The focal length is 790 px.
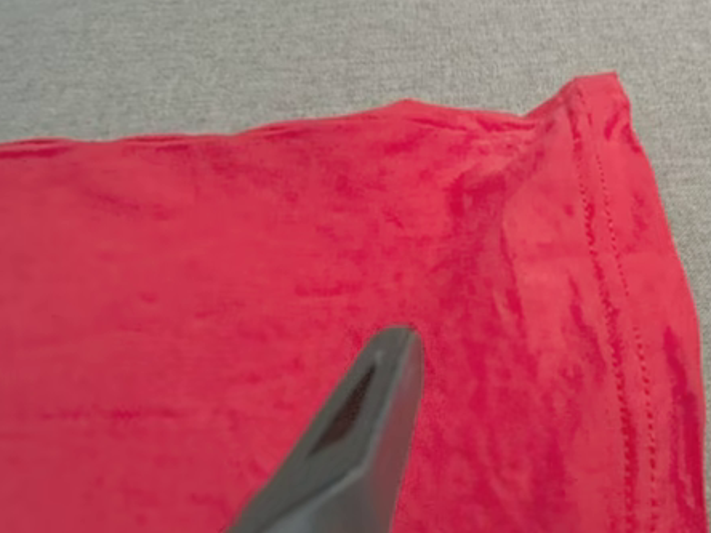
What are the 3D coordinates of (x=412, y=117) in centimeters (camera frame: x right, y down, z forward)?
(1.6, -4.0, 21.7)

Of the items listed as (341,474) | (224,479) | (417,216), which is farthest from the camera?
(417,216)

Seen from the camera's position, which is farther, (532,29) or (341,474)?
(532,29)

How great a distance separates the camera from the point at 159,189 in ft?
0.733

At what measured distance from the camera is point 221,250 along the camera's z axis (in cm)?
20.7

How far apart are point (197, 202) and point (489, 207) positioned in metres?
0.077

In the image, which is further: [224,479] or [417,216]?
[417,216]

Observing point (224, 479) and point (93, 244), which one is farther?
point (93, 244)

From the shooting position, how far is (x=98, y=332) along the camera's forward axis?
198mm

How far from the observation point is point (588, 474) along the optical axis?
13.7 centimetres

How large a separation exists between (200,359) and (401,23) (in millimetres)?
138

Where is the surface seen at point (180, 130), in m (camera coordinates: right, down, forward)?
(-0.049, -0.039, 0.244)

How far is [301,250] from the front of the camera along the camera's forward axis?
202 mm

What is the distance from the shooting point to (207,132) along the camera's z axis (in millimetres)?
241

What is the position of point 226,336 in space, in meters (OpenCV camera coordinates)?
(-0.028, 0.016, 0.190)

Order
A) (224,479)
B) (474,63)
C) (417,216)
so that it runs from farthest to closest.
(474,63) > (417,216) > (224,479)

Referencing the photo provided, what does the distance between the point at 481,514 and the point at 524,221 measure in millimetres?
65

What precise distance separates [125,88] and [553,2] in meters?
0.139

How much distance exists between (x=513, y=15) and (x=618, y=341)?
5.92 inches

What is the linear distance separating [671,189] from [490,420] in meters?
0.088

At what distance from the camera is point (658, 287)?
0.510ft

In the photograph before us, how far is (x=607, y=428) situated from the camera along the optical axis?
0.139 meters

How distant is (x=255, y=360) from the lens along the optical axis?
7.23 inches
